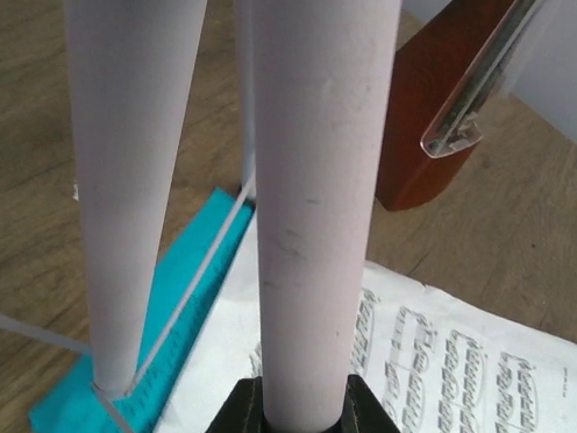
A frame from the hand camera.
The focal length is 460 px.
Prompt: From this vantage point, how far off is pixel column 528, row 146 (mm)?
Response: 535 millimetres

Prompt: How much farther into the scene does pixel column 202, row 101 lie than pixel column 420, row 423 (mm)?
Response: 106 millimetres

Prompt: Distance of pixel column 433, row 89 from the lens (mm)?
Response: 338 millimetres

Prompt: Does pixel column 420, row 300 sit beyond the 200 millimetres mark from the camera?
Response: yes

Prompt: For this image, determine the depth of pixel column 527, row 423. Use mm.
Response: 323 millimetres

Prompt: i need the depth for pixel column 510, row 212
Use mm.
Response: 457 millimetres

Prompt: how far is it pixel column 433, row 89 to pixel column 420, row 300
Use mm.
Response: 162 millimetres

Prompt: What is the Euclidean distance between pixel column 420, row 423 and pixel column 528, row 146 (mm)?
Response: 380 millimetres

